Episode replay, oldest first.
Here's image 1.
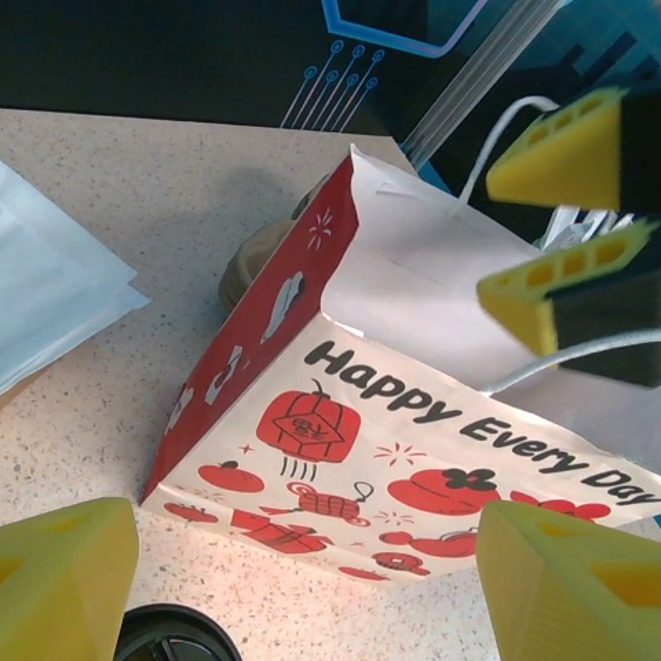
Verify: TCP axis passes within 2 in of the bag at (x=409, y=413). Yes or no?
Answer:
No
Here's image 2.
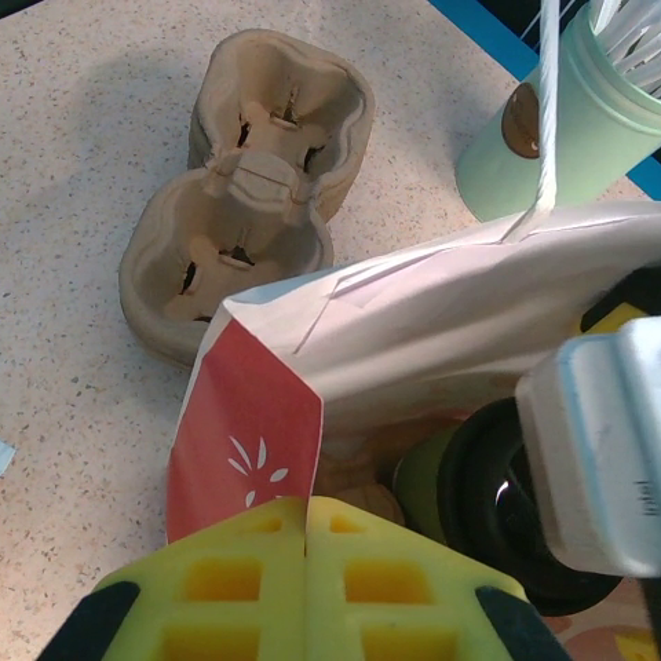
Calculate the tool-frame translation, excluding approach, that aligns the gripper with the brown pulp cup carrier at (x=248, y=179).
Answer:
Left 1.3 in, up 0.5 in
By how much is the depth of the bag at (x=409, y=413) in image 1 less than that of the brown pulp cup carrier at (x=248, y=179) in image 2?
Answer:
2.9 in
